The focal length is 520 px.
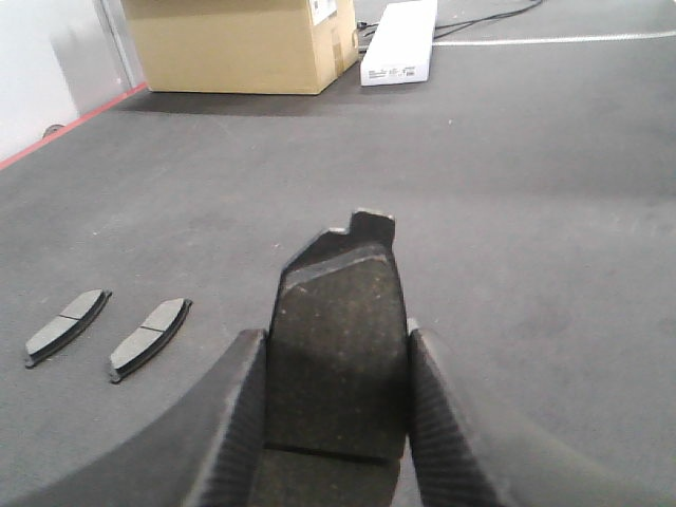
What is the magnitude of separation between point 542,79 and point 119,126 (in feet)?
2.869

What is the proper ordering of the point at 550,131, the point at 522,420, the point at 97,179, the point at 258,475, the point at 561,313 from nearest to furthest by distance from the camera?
the point at 522,420 < the point at 258,475 < the point at 561,313 < the point at 550,131 < the point at 97,179

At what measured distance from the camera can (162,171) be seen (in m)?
0.898

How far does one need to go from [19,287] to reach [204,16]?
0.708 metres

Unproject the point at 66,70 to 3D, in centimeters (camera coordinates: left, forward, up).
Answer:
(61.6, 119.8, 38.1)

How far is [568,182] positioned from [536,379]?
0.347m

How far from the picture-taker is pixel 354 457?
4.38 inches

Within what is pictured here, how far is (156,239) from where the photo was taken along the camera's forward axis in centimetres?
71.3

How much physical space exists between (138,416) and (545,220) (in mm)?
490

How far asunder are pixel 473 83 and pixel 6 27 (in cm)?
94.5

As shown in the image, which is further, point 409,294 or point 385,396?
point 409,294

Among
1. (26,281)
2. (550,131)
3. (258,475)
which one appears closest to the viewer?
(258,475)

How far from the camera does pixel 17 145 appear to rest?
1.093 meters

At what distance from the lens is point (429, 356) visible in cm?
10.5

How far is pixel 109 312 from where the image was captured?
0.595 m

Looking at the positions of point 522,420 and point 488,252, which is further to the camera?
point 488,252

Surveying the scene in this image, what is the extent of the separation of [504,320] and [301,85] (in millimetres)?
776

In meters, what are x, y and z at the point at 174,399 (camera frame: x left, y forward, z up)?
(0.145, 0.471, -0.146)

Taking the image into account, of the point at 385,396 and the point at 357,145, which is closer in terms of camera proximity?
the point at 385,396

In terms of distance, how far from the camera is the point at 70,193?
87.5cm

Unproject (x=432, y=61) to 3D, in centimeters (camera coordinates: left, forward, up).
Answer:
(-22.1, 121.0, 40.5)

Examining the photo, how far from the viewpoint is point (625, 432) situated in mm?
391

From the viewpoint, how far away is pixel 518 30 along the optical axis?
1322mm
